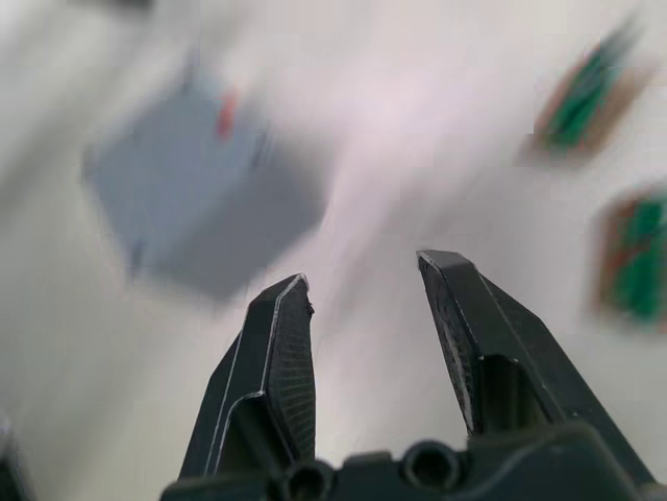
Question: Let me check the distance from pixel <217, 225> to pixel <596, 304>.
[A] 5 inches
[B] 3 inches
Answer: A

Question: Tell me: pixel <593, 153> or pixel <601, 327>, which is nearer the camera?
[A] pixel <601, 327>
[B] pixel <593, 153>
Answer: A

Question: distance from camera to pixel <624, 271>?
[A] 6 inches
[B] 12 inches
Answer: A

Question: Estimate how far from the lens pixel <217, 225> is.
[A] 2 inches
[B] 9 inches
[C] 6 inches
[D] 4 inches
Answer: C

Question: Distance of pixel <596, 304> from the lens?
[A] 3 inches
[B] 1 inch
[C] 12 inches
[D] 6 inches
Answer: D

